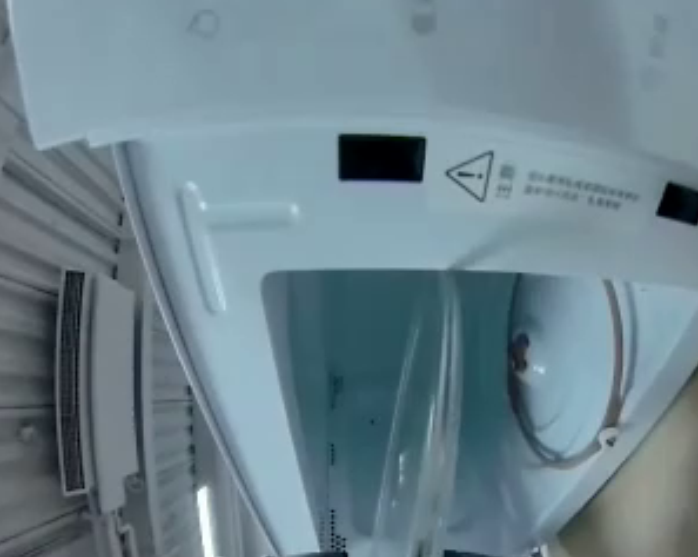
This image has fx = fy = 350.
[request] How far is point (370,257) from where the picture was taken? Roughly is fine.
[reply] about 0.11 metres
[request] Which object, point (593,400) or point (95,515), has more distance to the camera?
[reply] point (95,515)
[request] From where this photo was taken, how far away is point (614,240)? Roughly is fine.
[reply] about 0.10 metres
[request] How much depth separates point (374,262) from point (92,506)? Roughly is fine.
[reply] about 1.82 metres
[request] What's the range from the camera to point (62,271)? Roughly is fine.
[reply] about 2.07 metres
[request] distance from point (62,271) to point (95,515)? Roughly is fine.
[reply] about 1.74 metres
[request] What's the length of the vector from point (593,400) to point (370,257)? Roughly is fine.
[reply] about 0.19 metres
